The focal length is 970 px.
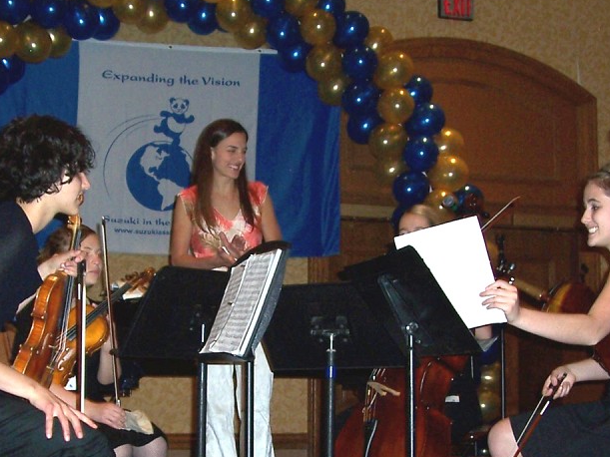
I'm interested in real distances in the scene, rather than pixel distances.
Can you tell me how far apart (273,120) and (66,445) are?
4117 millimetres

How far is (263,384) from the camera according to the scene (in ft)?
12.2

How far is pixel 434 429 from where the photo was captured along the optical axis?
303 centimetres

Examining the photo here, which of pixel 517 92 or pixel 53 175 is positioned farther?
pixel 517 92

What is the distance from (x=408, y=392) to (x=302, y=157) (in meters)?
3.77

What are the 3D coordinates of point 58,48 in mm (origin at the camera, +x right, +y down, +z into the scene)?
(-1386, -1010, 5439)

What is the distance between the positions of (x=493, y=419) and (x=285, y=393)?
5.14 ft

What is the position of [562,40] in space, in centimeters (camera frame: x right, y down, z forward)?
(180, -132, 704)

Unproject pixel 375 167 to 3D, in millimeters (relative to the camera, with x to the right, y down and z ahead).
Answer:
(415, -359, 5794)

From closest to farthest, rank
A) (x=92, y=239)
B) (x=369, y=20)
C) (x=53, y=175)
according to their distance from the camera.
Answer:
1. (x=53, y=175)
2. (x=92, y=239)
3. (x=369, y=20)

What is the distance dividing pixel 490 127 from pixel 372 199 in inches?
40.0

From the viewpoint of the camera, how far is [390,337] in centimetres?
261

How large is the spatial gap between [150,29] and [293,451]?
274cm

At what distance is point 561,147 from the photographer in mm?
6951

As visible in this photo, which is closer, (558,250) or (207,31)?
(207,31)

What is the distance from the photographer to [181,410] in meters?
5.96

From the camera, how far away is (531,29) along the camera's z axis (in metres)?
6.99

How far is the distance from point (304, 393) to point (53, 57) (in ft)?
8.49

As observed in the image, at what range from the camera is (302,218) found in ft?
19.9

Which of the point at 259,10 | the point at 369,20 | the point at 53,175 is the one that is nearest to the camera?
the point at 53,175

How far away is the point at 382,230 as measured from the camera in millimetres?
6517

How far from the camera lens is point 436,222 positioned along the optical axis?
150 inches

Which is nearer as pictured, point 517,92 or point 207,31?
point 207,31
